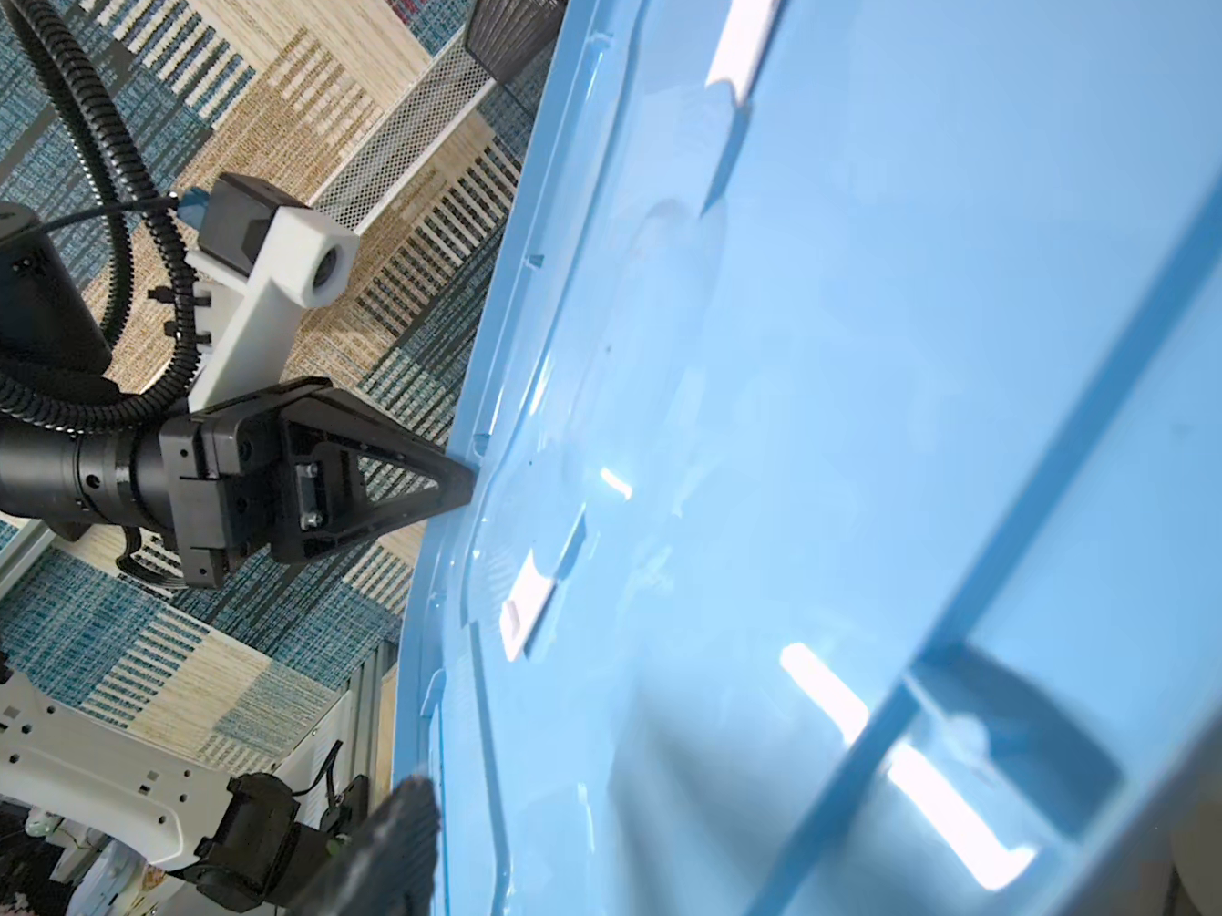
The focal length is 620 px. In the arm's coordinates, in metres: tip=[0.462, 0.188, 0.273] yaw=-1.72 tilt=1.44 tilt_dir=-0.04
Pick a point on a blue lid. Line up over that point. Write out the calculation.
Blue lid: at (975, 366)
Spot straight below the gripper: (667, 843)
Error right in the picture ≈ 0.069 m
Error up in the picture ≈ 0.005 m
Picture right, in the arm's axes = (cos(yaw), sin(yaw)) = (cos(-1.72), sin(-1.72)) = (-0.149, -0.989)
Picture up, in the arm's axes = (-sin(yaw), cos(yaw)) = (0.989, -0.149)
Move = error right × picture right + error up × picture up = 0.069 × (-0.149, -0.989) + 0.005 × (0.989, -0.149) = (-0.005, -0.069) m
Goal = tip + move = (0.462, 0.188) + (-0.005, -0.069) = (0.457, 0.119) m
Distance to move = √((-0.005)² + (-0.069)²) = 0.069 m
Lined up before the move (within 0.02 m)? 0.069 ≥ 0.02, so no
